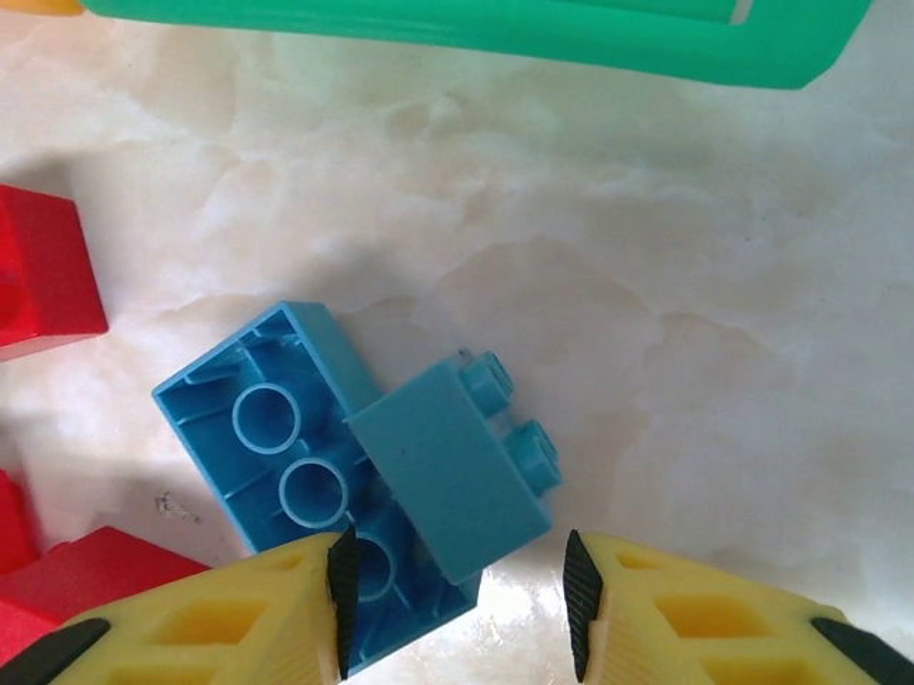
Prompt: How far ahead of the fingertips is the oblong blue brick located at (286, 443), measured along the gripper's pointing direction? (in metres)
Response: 0.020 m forward.

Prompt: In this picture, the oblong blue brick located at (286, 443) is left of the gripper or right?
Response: The answer is left.

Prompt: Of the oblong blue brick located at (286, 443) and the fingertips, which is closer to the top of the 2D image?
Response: The oblong blue brick located at (286, 443) is nearer the top of the 2D image than the fingertips.

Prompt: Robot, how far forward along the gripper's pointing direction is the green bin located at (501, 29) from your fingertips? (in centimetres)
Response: Something like 2.7 cm.

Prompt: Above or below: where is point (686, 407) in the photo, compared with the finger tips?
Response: Point (686, 407) appears above the finger tips in the photo.

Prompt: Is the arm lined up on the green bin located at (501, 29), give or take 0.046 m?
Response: Nope.

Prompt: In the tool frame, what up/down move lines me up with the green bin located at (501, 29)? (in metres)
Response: Move 0.079 m up.

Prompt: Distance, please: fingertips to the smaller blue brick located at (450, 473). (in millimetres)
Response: My estimate: 16 mm.

